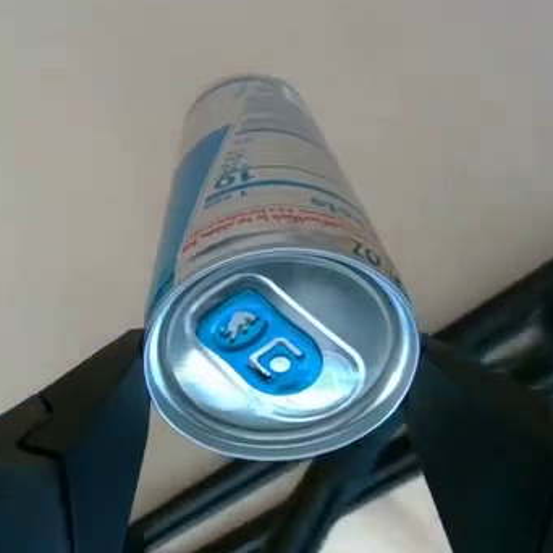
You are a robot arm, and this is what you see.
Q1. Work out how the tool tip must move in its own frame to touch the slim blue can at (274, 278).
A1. 0.3 cm left, 2.1 cm up, 1.1 cm back.

